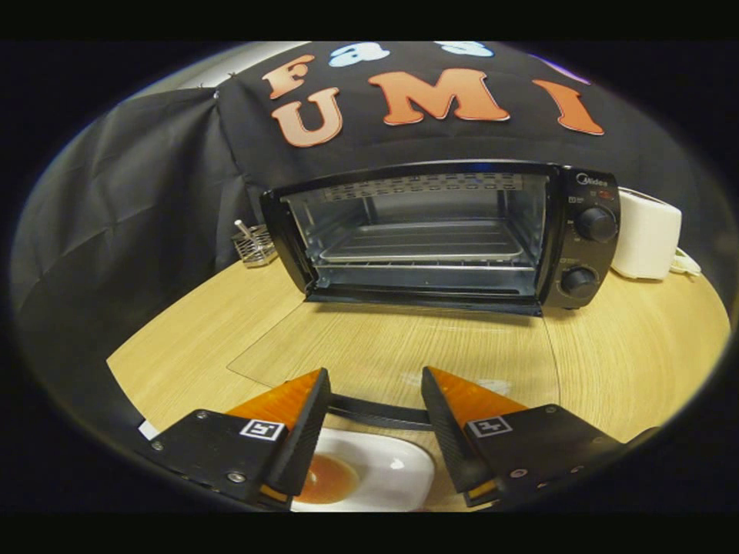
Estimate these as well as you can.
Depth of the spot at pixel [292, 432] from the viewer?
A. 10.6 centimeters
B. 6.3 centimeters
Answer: B
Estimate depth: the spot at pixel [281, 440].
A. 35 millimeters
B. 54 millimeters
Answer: B
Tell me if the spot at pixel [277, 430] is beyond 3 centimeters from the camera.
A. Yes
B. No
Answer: A
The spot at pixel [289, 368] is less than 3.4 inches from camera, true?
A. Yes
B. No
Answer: B
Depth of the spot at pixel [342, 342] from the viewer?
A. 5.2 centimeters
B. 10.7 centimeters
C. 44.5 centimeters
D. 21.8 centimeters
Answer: D
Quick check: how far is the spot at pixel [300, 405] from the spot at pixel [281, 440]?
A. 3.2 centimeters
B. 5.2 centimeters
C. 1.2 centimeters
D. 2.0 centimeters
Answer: A
